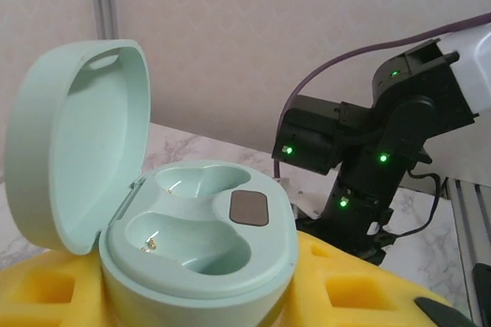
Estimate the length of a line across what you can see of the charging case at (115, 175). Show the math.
Physical size ≈ 5.9 cm
Edge pixels: (22, 82), (268, 326)
Apparent size = √((268 − 22)² + (326 − 82)²) = 346 px
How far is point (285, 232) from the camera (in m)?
0.073
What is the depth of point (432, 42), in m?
0.305
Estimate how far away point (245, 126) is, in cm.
79.3
